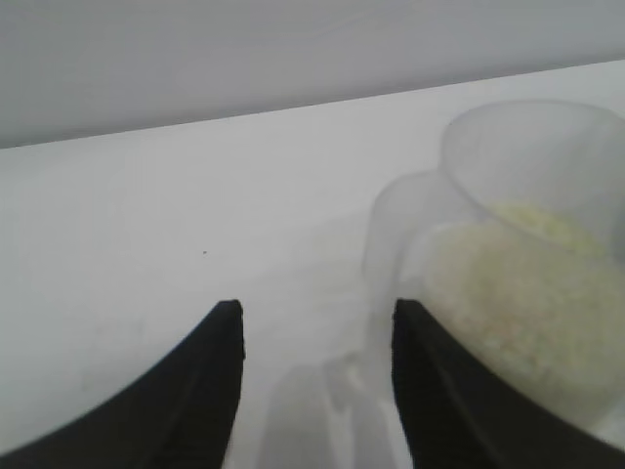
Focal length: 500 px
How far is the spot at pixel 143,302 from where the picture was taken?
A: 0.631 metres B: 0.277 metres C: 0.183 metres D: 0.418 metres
C
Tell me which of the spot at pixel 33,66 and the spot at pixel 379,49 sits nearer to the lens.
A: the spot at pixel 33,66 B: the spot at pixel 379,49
A
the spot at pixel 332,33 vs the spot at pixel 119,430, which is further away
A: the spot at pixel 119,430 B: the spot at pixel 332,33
B
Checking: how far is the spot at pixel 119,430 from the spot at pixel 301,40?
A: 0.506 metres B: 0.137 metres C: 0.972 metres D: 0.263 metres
D
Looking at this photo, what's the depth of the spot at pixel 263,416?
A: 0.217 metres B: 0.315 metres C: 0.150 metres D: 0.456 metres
C
